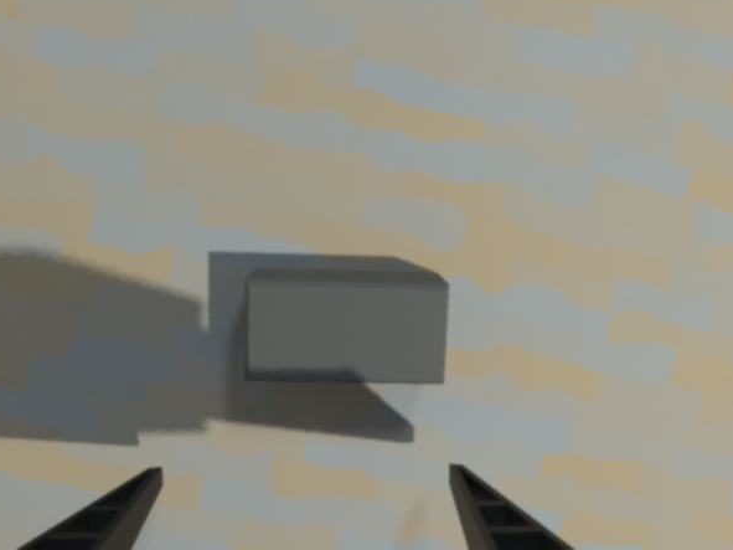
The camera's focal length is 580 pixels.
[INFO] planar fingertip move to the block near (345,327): right: 1.1 cm, then up: 4.3 cm
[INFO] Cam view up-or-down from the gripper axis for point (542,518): down
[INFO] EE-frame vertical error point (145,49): up: 11.9 cm
